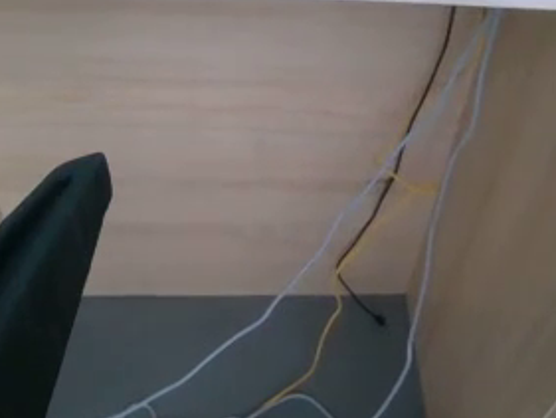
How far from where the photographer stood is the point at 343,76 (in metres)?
0.930

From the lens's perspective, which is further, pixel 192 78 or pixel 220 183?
pixel 220 183

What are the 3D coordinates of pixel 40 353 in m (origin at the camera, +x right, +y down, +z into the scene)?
(-0.035, 0.022, 0.101)

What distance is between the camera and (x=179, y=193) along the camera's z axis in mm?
1096

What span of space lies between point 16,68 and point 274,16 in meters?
0.361

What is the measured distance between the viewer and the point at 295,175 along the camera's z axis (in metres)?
1.068

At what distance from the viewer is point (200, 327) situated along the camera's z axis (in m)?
1.256

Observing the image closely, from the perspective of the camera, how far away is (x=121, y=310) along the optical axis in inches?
50.37

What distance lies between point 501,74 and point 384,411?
63.1 cm

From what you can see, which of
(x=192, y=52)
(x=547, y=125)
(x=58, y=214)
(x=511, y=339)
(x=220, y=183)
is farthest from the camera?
(x=220, y=183)

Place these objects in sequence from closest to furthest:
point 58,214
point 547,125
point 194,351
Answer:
point 58,214
point 547,125
point 194,351

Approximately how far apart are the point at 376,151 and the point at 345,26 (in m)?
0.232

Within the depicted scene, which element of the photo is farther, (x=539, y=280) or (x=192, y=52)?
(x=192, y=52)

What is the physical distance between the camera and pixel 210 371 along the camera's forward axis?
3.942ft

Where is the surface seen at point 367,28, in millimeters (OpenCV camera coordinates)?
(122, -243, 873)

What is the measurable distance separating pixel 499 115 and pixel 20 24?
0.635 meters

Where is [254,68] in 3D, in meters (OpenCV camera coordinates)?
(-0.031, -0.197, 0.918)

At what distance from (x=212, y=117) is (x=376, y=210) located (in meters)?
0.339

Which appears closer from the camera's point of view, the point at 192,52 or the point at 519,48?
the point at 519,48

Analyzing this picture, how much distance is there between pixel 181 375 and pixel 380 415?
0.363m

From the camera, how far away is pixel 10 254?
0.104m

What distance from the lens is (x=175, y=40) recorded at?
88.6 centimetres

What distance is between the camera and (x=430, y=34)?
88.1 centimetres
